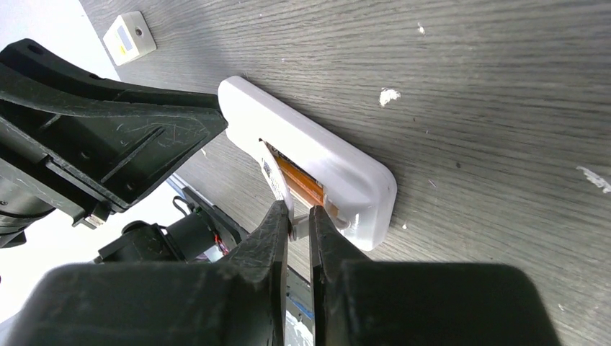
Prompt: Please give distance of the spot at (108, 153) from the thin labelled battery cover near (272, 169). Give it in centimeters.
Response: 10.2

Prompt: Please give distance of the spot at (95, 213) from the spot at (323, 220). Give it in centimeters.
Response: 14.4

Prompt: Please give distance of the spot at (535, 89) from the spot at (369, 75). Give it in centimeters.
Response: 5.5

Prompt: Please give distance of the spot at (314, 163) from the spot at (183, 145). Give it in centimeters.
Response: 9.6

